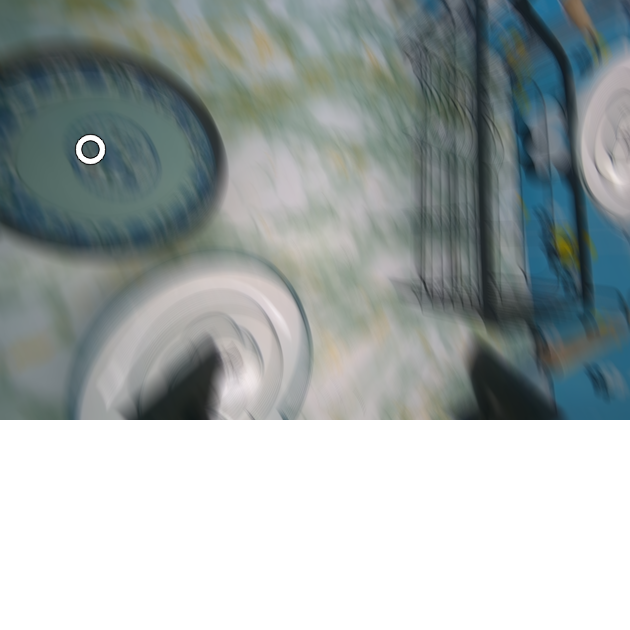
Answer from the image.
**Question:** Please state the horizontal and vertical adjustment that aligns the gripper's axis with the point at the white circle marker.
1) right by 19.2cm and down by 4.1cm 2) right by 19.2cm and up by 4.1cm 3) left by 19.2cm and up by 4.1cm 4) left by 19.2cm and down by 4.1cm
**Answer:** 3

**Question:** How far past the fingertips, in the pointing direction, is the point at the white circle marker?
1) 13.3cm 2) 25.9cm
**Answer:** 1

